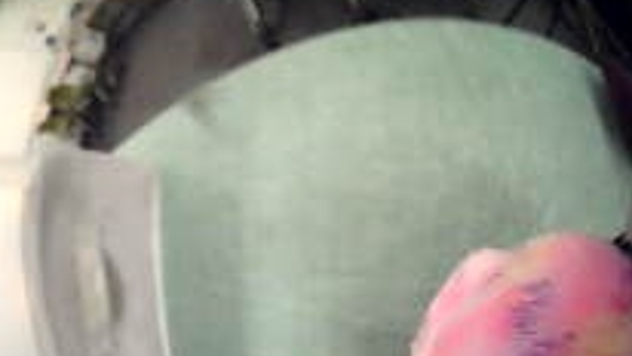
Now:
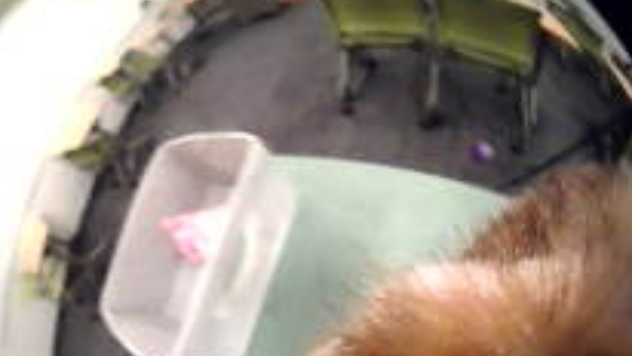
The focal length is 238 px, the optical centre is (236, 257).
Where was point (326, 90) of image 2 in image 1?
[245, 35]
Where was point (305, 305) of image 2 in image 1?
[206, 312]
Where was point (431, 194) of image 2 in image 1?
[324, 77]
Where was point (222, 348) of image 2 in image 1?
out of view
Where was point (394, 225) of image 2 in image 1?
[279, 154]
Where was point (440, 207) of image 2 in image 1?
[346, 88]
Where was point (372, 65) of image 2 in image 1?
out of view
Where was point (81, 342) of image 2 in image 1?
out of view
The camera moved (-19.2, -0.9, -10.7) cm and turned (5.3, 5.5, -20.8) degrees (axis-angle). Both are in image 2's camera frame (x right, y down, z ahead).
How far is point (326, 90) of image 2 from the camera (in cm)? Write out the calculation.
Same point in image 1: (245, 35)
Lens distortion: too large to triangulate
Estimated depth: about 124.1 cm
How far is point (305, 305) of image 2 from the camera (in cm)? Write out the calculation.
Same point in image 1: (206, 312)
Lens distortion: small
Without the rotation = (206, 312) rotated by (-5.3, -5.5, 20.8) degrees = (159, 317)
Shift in x = 159 - 305 = -146 px
Pixels from centre = 159 - 236 = -77 px
Depth = (focal length * move right - pixels from centre * move ahead) / shift = (238 * (-19.2) - (-77) * (-10.7)) / (-146) = (-4569.6 - 823.9) / (-146) = -5393.5 / (-146) = 36.9 cm
